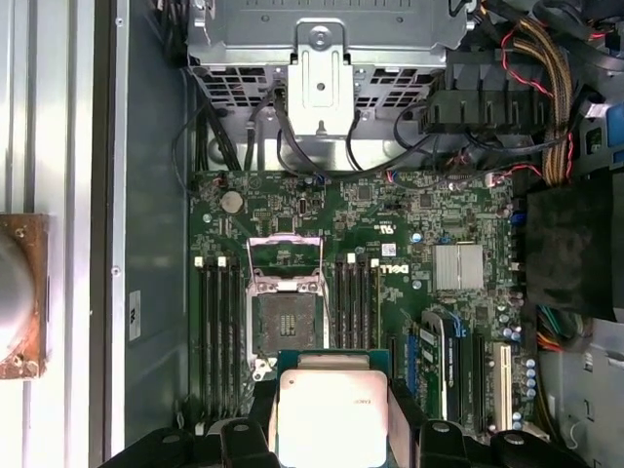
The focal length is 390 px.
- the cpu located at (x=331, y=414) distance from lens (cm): 14.9
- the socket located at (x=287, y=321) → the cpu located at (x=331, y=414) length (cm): 20.8
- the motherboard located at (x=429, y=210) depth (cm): 36.4
